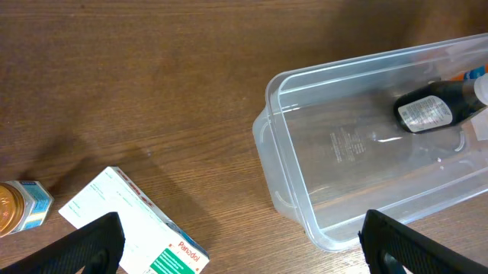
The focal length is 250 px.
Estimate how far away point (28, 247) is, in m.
0.210
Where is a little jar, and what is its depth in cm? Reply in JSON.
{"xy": [19, 207], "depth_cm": 17.7}
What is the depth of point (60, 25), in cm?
25.1
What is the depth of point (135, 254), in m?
0.200
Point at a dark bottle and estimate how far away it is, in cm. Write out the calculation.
Position in the image: (435, 106)
Edges: (437, 82), (449, 125)
Apparent span = sqrt((449 - 437)^2 + (125 - 82)^2) = 45 px
Actual span: about 4.7 cm
Depth = focal length * actual span / apparent span = 250 * 4.7 / 45 = 26.1 cm
